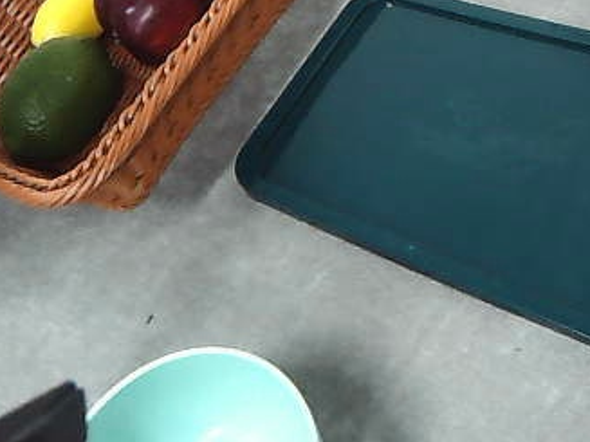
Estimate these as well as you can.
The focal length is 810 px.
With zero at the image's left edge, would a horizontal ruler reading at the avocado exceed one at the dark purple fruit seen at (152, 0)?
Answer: no
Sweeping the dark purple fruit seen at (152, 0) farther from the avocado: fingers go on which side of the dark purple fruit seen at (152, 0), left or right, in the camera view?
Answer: left
